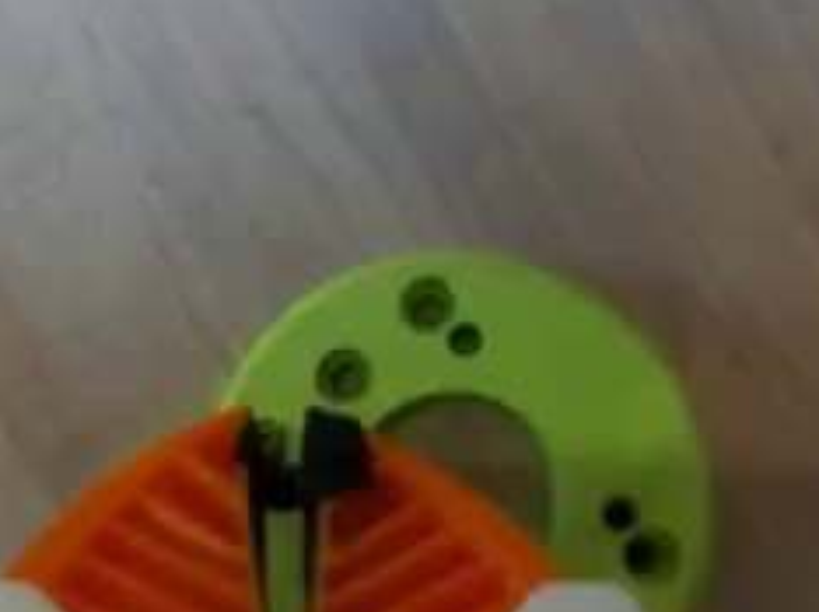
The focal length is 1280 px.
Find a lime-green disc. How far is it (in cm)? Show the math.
Location: (446, 323)
Edges: (308, 295), (713, 516)
Span in pixels = √((713 - 308)² + (516 - 295)²) = 461 px
Physical span ≈ 8.2 cm
Depth = focal length · physical span / span in pixels = 1280 · 8.2 / 461 = 22.8 cm
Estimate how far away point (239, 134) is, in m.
0.258
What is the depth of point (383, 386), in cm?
23.0
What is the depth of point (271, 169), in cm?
25.7
